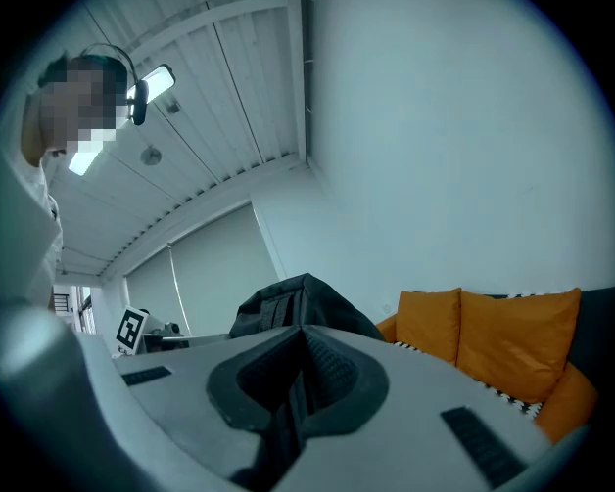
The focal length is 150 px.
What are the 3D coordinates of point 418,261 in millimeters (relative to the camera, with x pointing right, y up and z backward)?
(758, -107, -870)

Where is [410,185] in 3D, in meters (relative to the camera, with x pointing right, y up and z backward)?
(0.600, 0.352, -0.722)

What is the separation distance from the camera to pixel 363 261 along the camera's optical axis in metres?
1.710

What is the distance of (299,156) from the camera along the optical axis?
6.415 feet

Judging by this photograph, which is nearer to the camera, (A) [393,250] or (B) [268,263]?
(A) [393,250]

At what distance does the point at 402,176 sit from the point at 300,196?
53.94 inches

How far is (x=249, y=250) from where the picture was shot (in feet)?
6.169

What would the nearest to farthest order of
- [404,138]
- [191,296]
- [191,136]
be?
[404,138] → [191,136] → [191,296]

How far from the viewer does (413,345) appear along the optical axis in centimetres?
69.1

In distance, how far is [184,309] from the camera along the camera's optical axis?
1.735 m

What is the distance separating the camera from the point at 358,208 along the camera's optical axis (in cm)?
141.1

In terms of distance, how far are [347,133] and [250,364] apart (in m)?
1.464

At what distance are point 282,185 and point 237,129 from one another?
0.907 m

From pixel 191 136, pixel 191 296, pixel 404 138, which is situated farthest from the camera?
pixel 191 296

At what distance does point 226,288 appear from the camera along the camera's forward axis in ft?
5.891

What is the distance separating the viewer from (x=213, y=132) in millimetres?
1215

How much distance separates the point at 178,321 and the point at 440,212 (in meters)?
3.169

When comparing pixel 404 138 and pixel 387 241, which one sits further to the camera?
pixel 387 241

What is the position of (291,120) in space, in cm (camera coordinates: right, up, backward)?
(-19.7, 155.7, -150.3)

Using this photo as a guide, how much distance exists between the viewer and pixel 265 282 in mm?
1799

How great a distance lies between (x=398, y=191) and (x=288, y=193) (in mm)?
1425

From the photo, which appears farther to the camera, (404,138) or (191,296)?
(191,296)

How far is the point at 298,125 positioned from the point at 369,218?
134.9 centimetres
